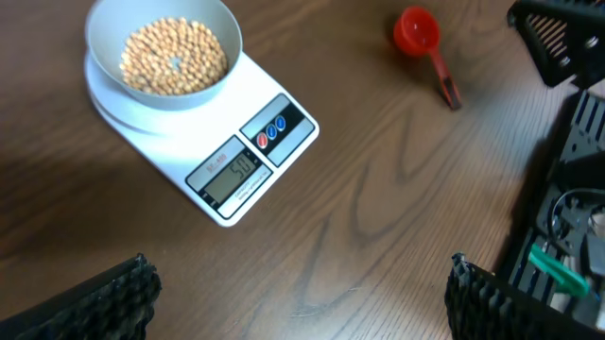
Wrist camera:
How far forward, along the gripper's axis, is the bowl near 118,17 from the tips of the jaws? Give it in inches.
8.6
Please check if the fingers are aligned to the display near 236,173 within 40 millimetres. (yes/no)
No.
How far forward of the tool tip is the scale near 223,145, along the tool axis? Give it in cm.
20.9
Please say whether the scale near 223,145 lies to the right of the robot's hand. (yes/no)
No.
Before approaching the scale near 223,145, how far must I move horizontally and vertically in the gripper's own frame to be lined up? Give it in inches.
left 3.1, then down 1.5
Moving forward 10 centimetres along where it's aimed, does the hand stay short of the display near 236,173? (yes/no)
Yes.
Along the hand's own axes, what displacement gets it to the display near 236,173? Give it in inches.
left 2.6, then down 2.4, then forward 7.7
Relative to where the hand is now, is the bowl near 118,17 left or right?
left
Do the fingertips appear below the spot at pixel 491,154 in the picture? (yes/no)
Yes.
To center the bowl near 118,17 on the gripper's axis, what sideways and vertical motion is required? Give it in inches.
left 6.3, then up 3.0
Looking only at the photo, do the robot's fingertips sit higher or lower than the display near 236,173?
Lower.
